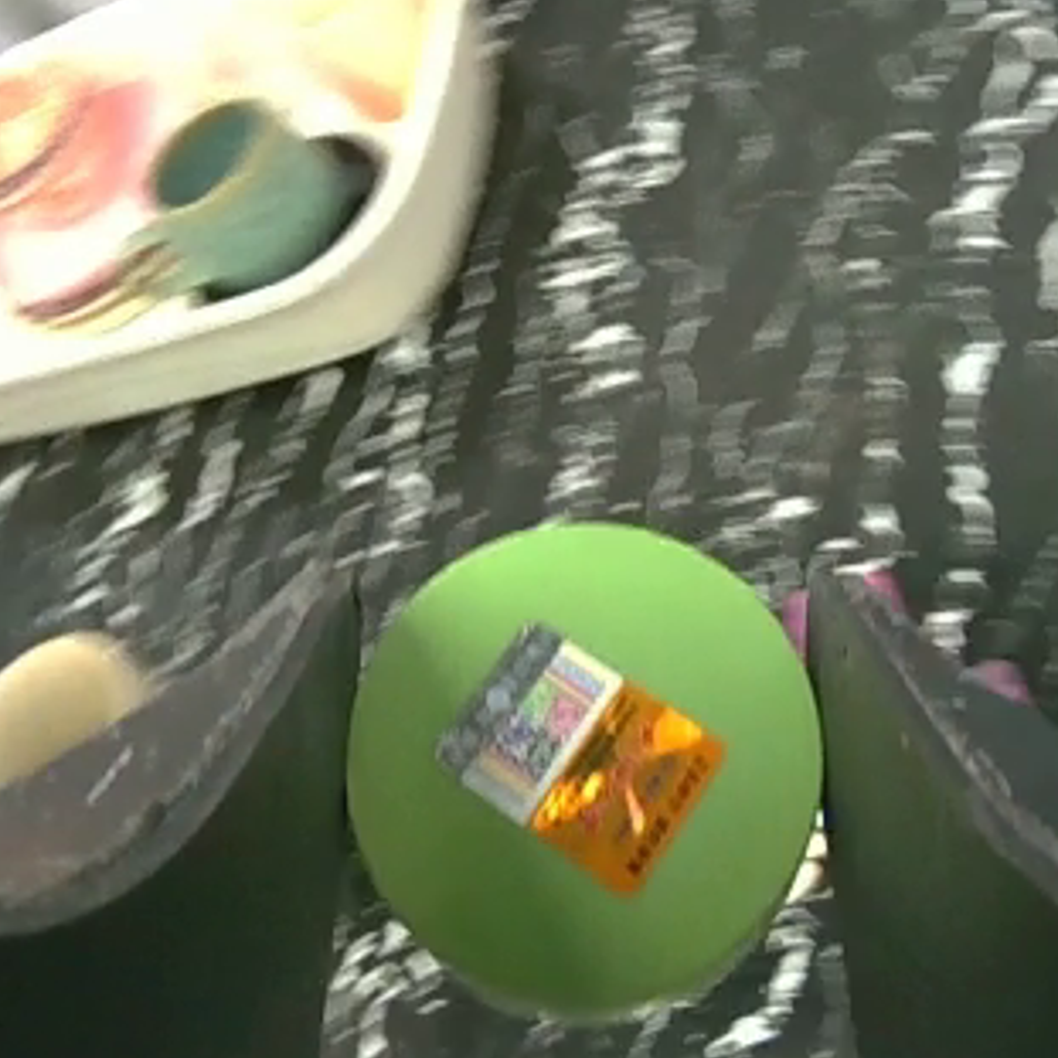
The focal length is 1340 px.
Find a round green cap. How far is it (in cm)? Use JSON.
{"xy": [491, 886], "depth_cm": 12.8}
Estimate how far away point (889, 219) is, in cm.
64.1
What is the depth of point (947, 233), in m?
0.623
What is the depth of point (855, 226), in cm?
64.9
